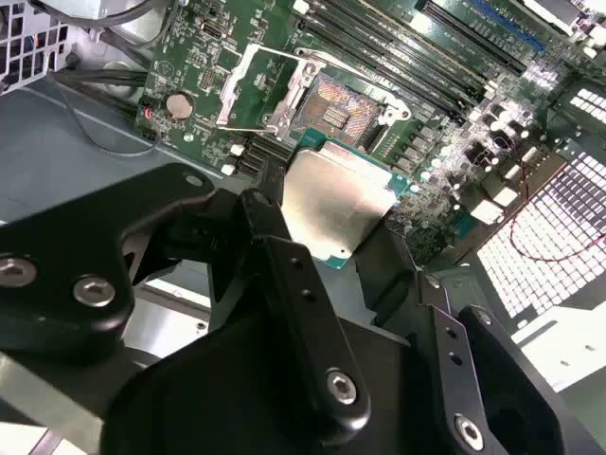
Question: I want the one farther from the camera, the spot at (x=223, y=152) or the spot at (x=204, y=33). Tell me briefly.
Answer: Probably the spot at (x=223, y=152).

Question: If I'm looking through this camera, how far away is the spot at (x=477, y=221)? Tell me briefly.
Answer: It's 338 millimeters away.

Question: Please report the distance between the lens and the spot at (x=60, y=267). Tell me briefly.
Answer: 64 millimeters.

Question: Please tell me the depth of the spot at (x=22, y=144) as seen from the camera. Tell me briefly.
Answer: It's 244 millimeters away.

Question: Report the depth value at the spot at (x=519, y=288). Tell me briefly.
Answer: The camera is 273 millimeters from the spot at (x=519, y=288).

Question: Camera distance of the spot at (x=109, y=319)? Tell me briefly.
Answer: Maybe 60 millimeters.

